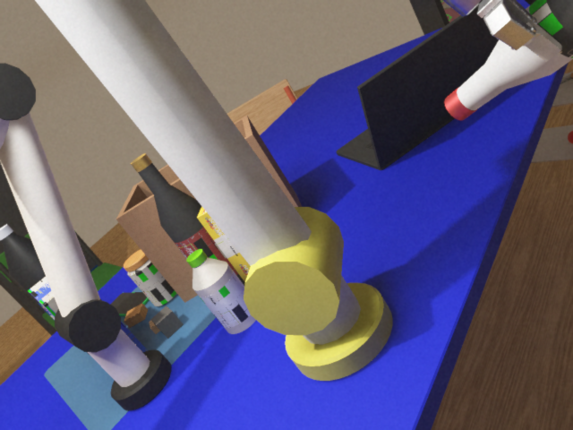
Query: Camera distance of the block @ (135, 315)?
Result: 1010 mm
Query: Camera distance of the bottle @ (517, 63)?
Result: 424 mm
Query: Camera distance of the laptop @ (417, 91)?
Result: 910 mm
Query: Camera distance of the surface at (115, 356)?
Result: 737 mm
